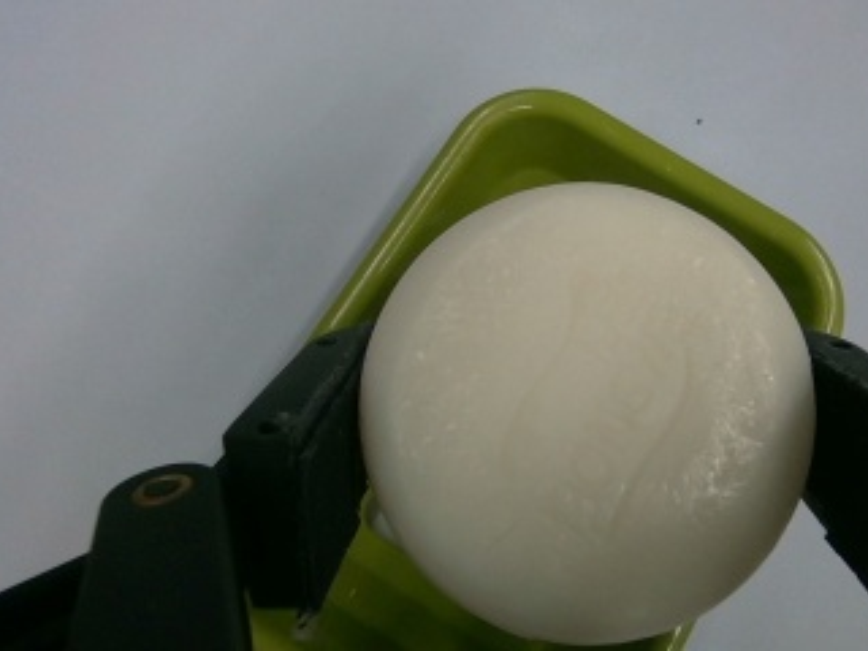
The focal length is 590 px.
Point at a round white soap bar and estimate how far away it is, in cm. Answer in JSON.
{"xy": [589, 400], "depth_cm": 7.4}
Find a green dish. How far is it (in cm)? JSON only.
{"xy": [538, 139], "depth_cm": 14.2}
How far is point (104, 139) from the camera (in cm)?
16.6
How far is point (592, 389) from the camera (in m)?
0.075
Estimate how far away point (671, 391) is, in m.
0.075
